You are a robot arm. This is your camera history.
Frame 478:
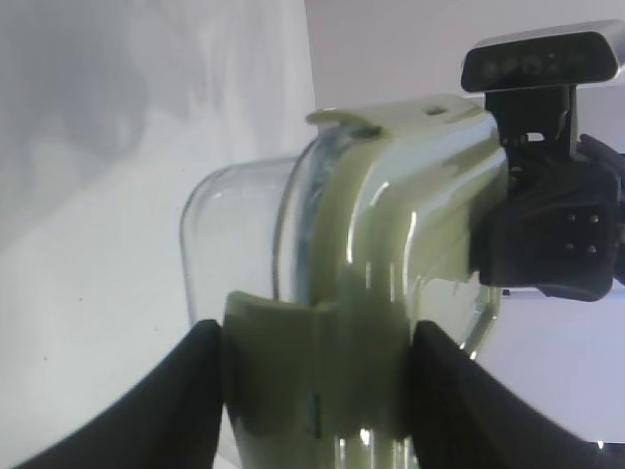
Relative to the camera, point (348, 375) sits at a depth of 9.4 cm.
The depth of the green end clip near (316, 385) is 9.3 cm.
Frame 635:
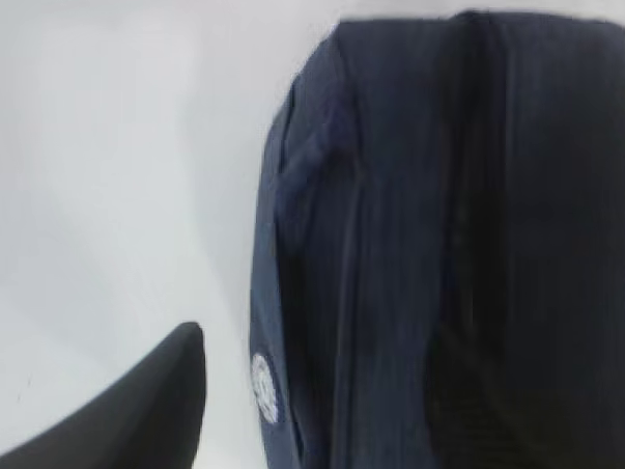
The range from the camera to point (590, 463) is 6.7 cm.
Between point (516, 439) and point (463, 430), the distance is 2.2 cm.
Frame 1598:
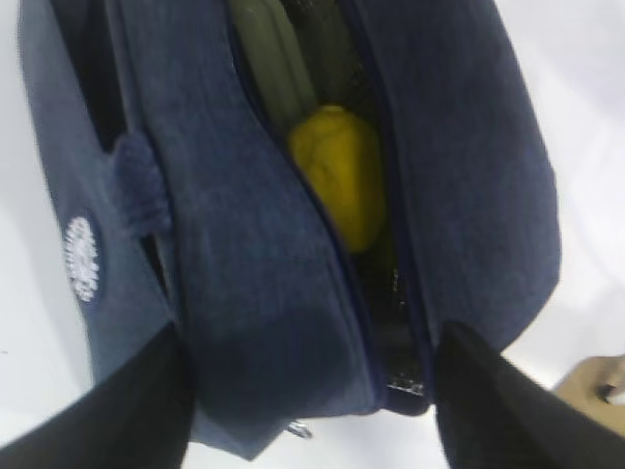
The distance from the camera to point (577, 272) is 42.2 cm.
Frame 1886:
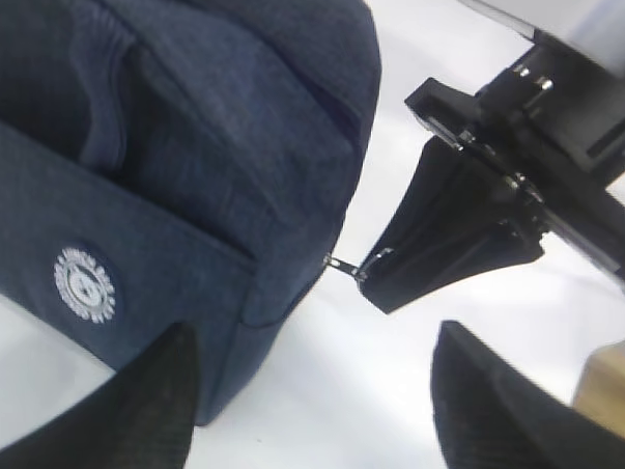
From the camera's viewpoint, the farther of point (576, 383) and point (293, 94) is point (576, 383).
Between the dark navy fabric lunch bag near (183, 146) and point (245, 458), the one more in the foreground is the dark navy fabric lunch bag near (183, 146).
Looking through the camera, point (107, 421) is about 7.7 cm away.
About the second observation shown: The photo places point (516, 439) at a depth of 7.3 cm.
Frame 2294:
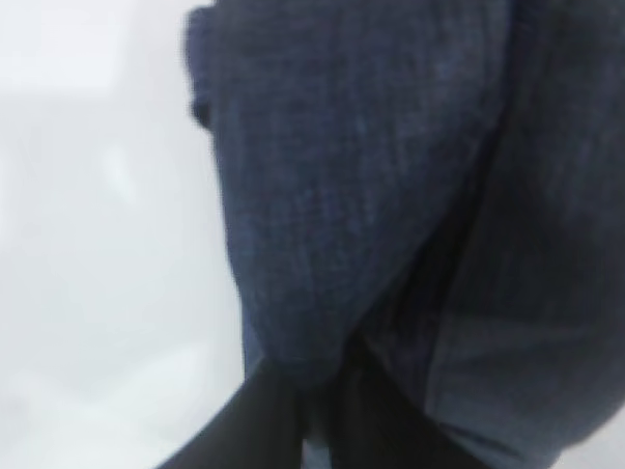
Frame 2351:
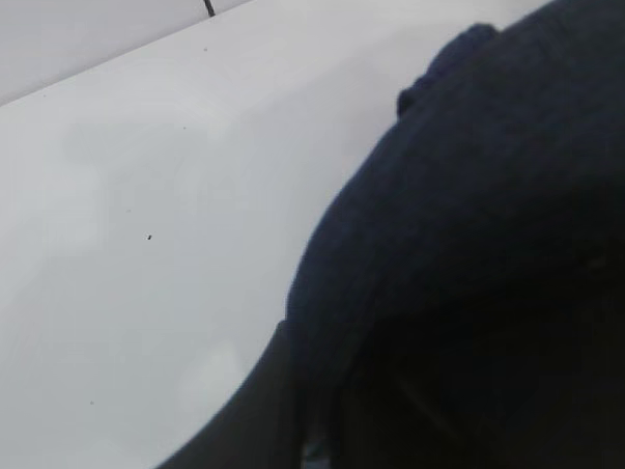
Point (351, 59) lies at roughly 36.3 cm from the camera.
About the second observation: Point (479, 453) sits 8.7 cm from the camera.
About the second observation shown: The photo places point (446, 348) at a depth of 10.3 cm.
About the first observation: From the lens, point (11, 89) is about 16.3 cm away.
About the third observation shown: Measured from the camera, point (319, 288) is 10.7 cm away.
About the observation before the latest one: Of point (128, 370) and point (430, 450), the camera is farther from point (128, 370).
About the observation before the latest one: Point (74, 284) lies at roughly 26.9 cm from the camera.
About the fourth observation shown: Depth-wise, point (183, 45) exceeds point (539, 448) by 8.2 cm.
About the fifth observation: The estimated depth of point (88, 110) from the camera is 31.0 cm.
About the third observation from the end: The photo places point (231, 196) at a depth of 17.9 cm.
